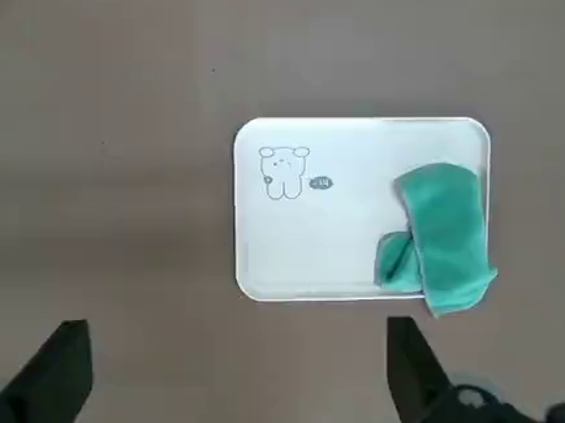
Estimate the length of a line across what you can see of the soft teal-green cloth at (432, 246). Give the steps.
True size: about 17.3 cm
Opposite edges: (418, 169), (444, 312)
Apparent size = sqrt((444 - 418)^2 + (312 - 169)^2) = 145 px
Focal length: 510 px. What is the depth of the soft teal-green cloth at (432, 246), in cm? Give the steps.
Distance from the camera = focal length * true size / apparent size = 510 * 17.3 / 145 = 60.8 cm
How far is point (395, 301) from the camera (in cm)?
62.1
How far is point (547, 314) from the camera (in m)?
0.630
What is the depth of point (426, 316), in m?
0.624
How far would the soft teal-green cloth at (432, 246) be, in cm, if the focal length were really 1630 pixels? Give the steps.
Distance from the camera = focal length * true size / apparent size = 1630 * 17.3 / 145 = 194.5 cm
